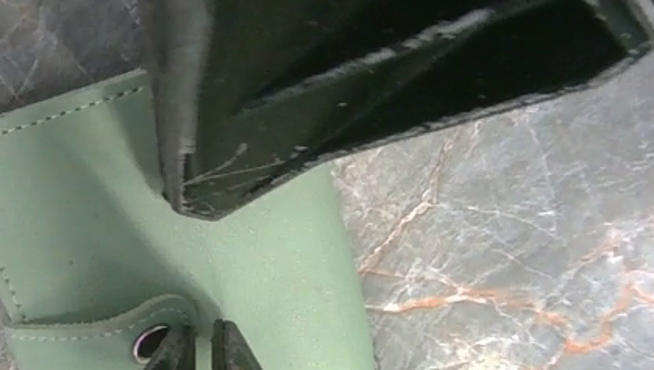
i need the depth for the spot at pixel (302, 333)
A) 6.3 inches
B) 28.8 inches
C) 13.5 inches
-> A) 6.3 inches
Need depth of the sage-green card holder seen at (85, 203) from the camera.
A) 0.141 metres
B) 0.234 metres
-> A) 0.141 metres
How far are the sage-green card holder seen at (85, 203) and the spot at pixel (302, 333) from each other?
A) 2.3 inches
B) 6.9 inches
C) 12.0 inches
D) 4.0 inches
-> A) 2.3 inches
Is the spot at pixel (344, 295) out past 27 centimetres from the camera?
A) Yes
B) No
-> B) No
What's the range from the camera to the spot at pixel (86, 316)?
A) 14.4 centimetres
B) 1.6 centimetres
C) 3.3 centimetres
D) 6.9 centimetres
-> A) 14.4 centimetres
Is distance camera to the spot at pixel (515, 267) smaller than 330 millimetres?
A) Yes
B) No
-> A) Yes
